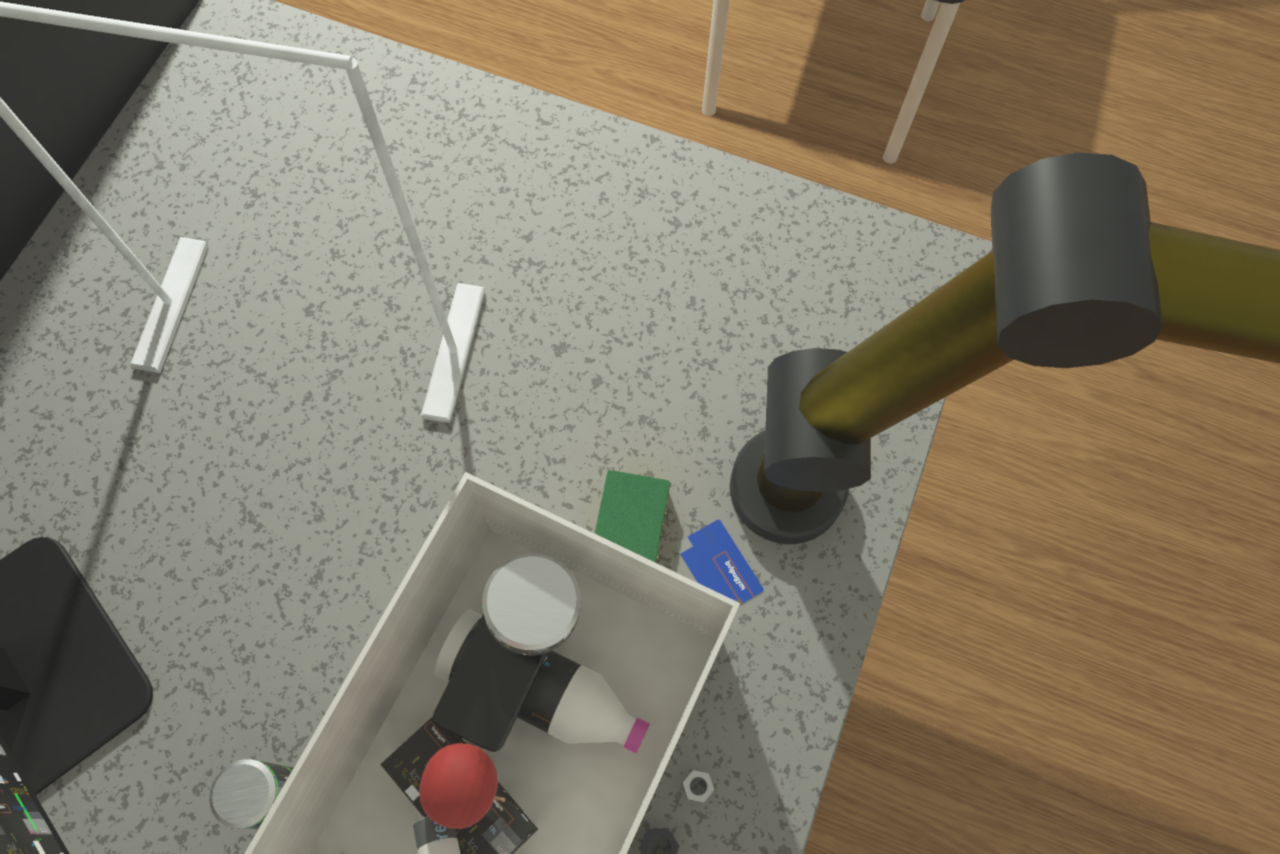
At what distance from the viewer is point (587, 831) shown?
95.0 cm

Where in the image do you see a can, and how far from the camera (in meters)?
[246,792], 0.836 meters

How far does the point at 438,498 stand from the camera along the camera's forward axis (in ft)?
3.499

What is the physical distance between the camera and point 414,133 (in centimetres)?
122.9

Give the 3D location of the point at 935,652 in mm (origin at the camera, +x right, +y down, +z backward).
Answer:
(494, 377, -1737)

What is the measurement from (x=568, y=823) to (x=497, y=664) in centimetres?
16.8

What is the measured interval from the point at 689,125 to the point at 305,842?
1603mm

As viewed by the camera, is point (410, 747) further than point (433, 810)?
Yes

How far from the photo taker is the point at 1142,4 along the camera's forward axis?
7.370 ft

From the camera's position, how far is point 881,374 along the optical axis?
756 mm

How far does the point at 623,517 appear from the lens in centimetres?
102.7

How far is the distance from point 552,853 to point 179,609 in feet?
1.427

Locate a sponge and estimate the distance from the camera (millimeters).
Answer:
[633,512], 1029 millimeters

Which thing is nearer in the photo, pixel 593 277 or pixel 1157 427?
pixel 593 277

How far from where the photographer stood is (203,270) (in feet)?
3.803

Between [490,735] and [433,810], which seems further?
[490,735]

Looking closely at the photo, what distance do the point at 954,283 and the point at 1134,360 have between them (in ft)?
4.722

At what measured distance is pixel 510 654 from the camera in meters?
0.923

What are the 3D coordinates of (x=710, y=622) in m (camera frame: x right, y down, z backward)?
(0.065, 0.180, -0.956)
